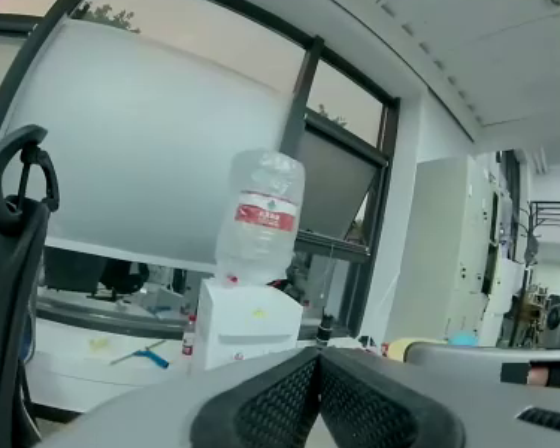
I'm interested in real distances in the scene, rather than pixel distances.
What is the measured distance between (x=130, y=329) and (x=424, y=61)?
2.87m

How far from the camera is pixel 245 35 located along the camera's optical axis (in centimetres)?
131.8

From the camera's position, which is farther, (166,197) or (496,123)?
(496,123)

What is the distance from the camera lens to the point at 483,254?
4.081ft

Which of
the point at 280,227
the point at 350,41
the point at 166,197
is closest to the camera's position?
the point at 280,227

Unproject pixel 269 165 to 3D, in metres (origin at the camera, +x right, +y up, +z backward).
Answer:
(-0.035, 0.185, -0.703)

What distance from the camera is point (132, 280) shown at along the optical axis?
177.1cm

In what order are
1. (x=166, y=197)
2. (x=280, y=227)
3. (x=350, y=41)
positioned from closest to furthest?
1. (x=280, y=227)
2. (x=166, y=197)
3. (x=350, y=41)

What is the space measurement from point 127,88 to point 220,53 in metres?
0.60

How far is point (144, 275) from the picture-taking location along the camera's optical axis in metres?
1.82

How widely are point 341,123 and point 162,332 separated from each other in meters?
1.84

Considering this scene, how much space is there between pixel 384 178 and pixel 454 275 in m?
0.97

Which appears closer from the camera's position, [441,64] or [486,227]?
[486,227]

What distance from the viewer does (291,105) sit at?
1.44m

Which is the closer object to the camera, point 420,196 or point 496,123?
point 420,196

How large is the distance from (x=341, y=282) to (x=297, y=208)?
4.457ft

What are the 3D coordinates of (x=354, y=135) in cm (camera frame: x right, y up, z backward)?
(54.4, 67.6, -157.1)

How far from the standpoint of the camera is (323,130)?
148.5 centimetres

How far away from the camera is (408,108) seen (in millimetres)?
1687

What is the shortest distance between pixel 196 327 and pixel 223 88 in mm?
1295

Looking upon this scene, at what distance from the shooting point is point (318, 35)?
141.7 cm

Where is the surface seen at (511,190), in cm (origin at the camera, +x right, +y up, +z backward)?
(565.7, 93.9, -383.5)

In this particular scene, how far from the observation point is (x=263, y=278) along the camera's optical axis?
28.66 inches
